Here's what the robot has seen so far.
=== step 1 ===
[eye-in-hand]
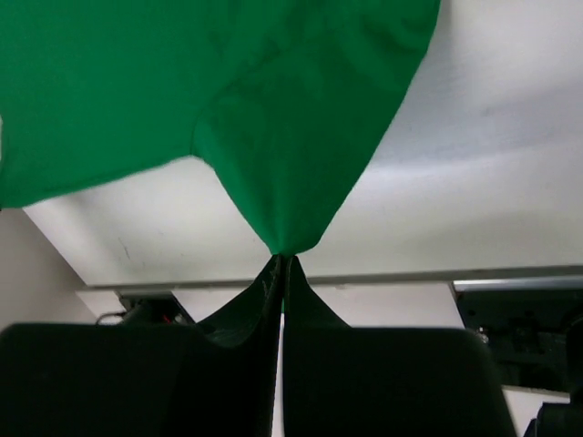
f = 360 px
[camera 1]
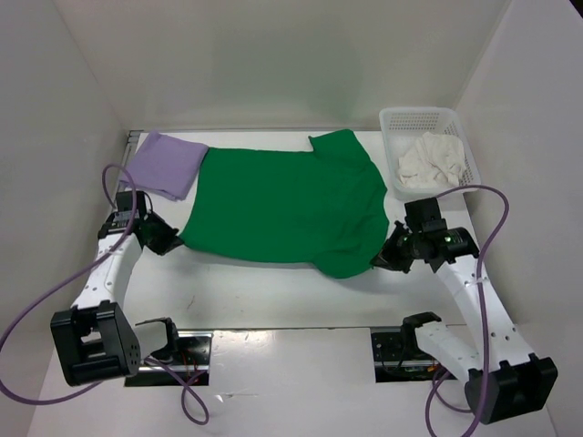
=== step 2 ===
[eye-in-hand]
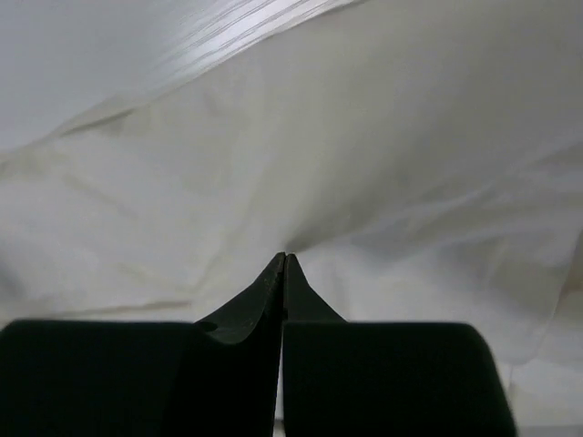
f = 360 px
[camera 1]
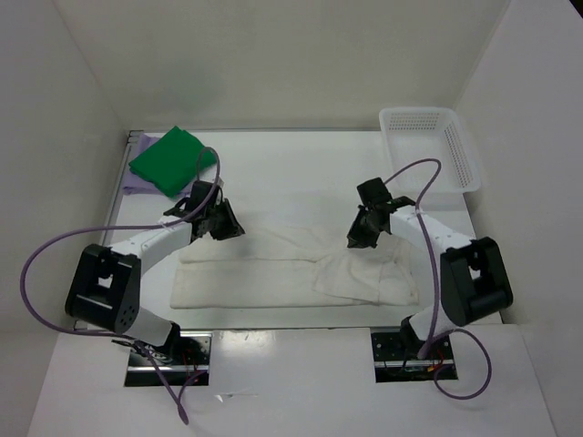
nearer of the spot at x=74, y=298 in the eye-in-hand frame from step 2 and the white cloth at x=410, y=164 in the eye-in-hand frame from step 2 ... The white cloth at x=410, y=164 in the eye-in-hand frame from step 2.
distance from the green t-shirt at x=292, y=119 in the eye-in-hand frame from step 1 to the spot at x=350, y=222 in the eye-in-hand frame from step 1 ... 12 centimetres.
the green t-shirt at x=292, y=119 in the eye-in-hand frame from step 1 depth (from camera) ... 23 centimetres.
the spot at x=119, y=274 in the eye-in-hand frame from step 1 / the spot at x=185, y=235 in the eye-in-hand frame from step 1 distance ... 27 centimetres.
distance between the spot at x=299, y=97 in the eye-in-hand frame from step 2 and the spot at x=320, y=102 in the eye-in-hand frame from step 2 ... 1 centimetre.
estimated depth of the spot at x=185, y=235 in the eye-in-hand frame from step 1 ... 45 centimetres.
